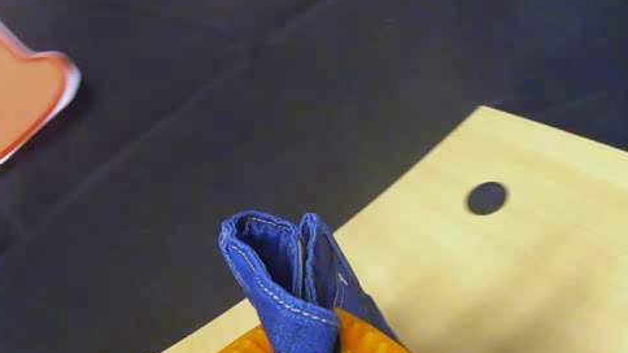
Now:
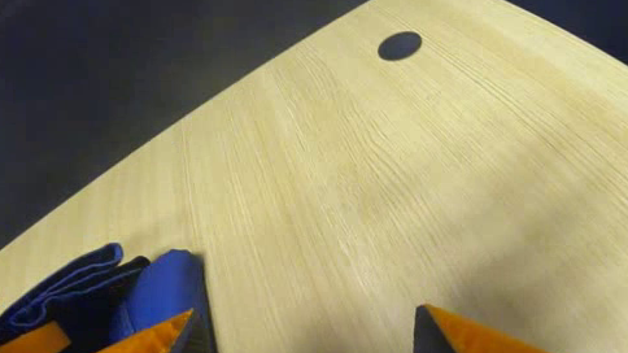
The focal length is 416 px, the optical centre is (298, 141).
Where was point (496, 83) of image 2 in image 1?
[586, 213]
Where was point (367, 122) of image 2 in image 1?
[482, 271]
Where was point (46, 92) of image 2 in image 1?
[119, 268]
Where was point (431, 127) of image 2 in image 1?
[545, 266]
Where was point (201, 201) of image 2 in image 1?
out of view
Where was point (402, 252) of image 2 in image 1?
out of view
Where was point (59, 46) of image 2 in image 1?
[135, 220]
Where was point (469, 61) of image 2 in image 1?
[555, 197]
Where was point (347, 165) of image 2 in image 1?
[477, 315]
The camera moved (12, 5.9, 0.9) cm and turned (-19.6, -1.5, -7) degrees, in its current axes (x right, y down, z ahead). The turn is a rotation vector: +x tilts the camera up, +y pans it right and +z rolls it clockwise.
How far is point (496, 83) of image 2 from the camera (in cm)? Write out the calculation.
In image 1: (586, 213)
Lens distortion: too large to triangulate
Depth ≈ 34.6 cm
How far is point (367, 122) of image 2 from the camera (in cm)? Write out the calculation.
In image 1: (482, 271)
Lens distortion: too large to triangulate
Depth ≈ 39.8 cm
